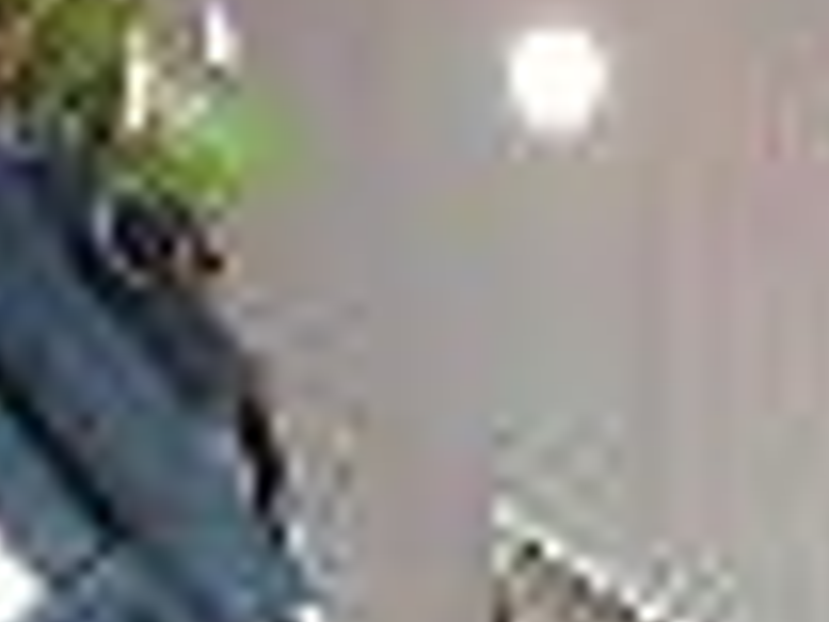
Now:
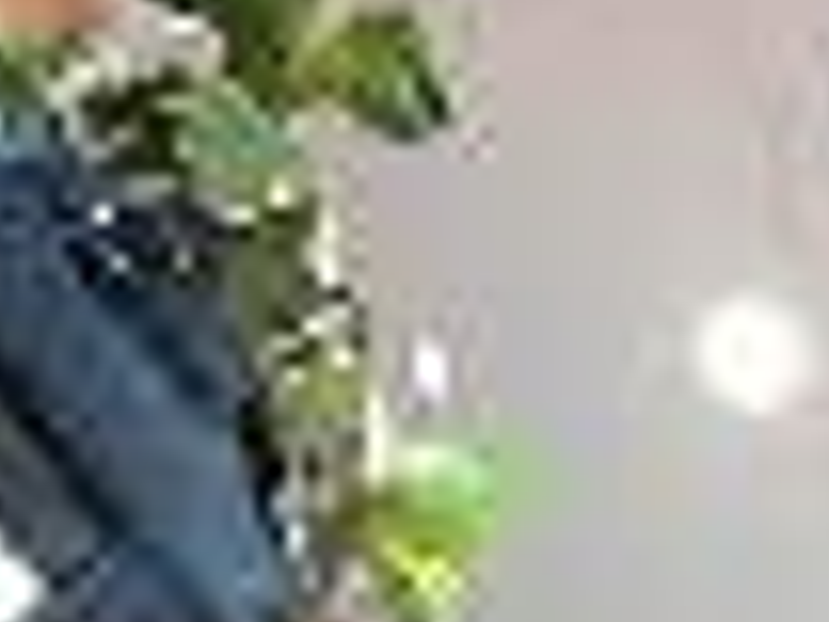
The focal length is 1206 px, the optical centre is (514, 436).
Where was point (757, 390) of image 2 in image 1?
[551, 112]
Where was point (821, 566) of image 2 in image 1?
[581, 311]
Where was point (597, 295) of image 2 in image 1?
out of view
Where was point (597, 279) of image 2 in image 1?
out of view
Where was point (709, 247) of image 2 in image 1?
out of view
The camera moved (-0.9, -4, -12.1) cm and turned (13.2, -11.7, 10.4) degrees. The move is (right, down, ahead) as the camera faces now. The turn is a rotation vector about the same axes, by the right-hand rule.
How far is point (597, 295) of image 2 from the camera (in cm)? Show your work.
In image 1: out of view, so can't triangulate
Estimated depth ≈ 328.1 cm
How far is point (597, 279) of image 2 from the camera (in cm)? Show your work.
In image 1: out of view, so can't triangulate
Estimated depth ≈ 325.6 cm
